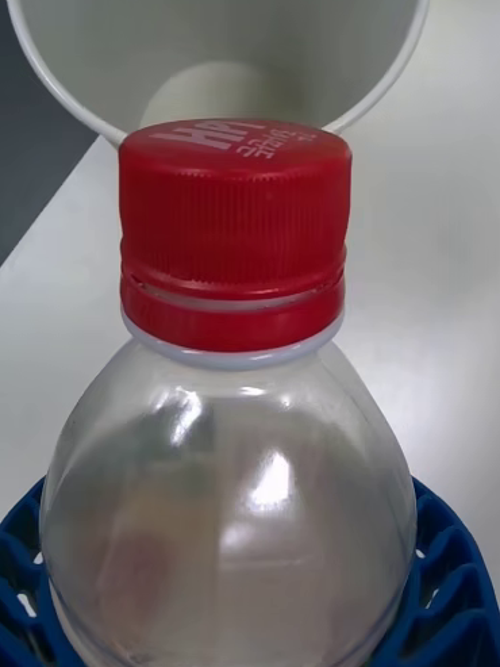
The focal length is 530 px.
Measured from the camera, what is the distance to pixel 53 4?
0.918 ft

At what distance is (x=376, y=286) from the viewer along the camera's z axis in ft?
1.555

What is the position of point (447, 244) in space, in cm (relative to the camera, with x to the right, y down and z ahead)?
(17.8, -8.1, 47.9)

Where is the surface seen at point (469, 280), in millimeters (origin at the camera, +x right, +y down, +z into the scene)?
(196, -48, 478)

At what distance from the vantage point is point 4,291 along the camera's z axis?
45.8 centimetres

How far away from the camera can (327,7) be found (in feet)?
1.158

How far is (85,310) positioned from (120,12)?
9.37 inches

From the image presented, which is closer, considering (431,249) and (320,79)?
(320,79)

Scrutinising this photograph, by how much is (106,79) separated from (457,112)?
1.046 feet

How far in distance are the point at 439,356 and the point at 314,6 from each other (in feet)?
0.990

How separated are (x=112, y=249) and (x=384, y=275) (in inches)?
9.57

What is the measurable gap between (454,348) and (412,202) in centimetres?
13.6

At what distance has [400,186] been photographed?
479 mm

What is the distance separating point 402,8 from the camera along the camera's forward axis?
26.4 cm

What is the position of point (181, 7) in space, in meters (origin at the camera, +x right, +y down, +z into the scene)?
(-0.054, -0.258, 0.399)

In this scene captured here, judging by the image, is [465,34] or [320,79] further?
[465,34]

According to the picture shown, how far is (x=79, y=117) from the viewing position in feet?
0.767

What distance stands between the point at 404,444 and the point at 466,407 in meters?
0.064

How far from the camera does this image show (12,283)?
0.459 meters

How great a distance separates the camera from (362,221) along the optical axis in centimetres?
47.6
